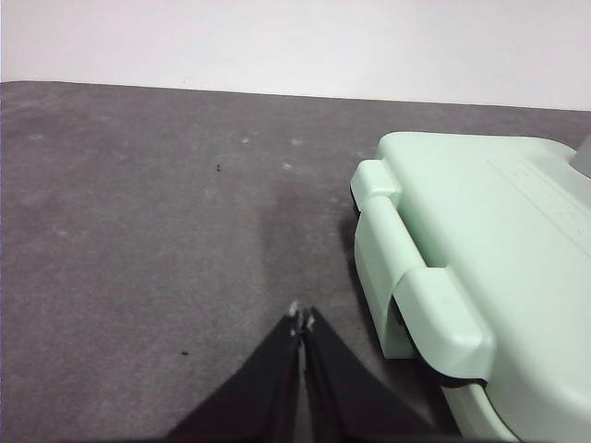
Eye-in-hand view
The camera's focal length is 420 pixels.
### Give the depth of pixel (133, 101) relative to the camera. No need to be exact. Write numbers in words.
sixty centimetres

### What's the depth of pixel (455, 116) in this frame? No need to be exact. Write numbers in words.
sixty-seven centimetres

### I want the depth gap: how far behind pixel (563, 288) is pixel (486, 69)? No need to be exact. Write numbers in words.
fifty-two centimetres

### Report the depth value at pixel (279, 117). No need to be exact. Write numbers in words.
sixty centimetres

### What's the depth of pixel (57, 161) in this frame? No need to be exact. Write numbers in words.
forty-three centimetres

